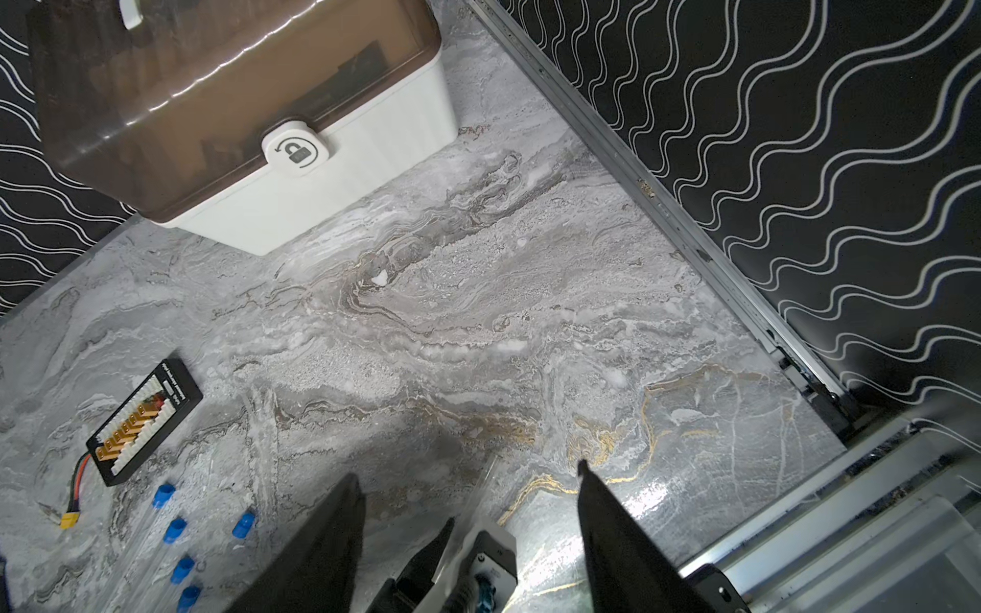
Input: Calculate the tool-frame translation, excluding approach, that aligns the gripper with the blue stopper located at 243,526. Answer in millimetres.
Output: You'd move 263 mm left and 297 mm down.
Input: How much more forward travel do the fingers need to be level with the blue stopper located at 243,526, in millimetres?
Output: Looks like 174 mm.
